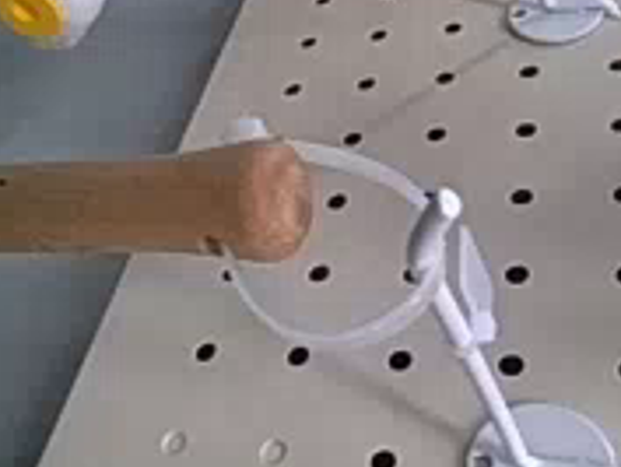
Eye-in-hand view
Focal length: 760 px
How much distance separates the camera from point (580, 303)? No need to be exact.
About 0.20 m.
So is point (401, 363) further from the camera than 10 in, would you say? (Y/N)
N
